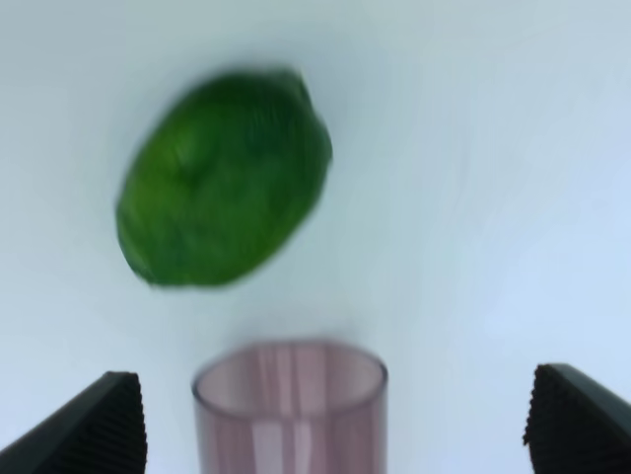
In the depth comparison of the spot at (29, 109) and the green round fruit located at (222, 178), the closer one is the green round fruit located at (222, 178).
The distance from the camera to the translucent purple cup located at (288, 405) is 24.8 cm.
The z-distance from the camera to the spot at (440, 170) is 23.3 cm.
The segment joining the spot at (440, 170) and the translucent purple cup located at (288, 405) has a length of 11.3 cm.
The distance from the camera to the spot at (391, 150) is 23.1 cm.
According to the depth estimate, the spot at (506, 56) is 22.9 cm from the camera.
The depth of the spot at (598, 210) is 23.7 cm.
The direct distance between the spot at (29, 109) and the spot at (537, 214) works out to 19.9 cm.
